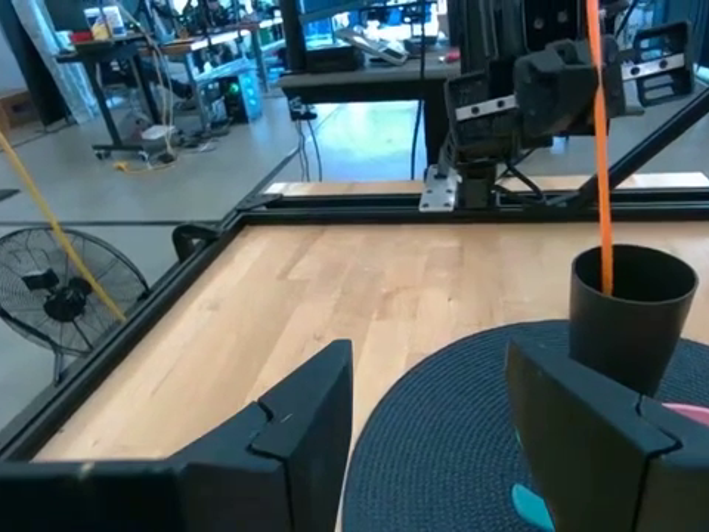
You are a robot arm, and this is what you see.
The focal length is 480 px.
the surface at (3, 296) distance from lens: 68.0in
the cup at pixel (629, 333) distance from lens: 11.4in
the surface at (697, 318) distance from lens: 17.8in
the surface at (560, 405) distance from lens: 3.1in
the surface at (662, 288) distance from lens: 12.7in
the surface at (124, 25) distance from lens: 157.8in
